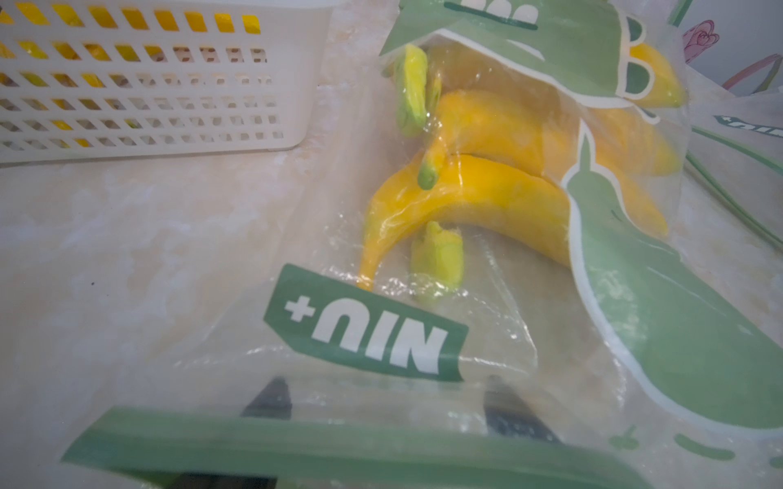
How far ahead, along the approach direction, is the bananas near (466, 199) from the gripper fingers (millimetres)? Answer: 74 millimeters
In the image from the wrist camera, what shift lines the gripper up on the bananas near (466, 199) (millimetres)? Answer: right by 41 millimeters, up by 40 millimeters
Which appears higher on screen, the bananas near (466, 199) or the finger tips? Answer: the bananas near (466, 199)
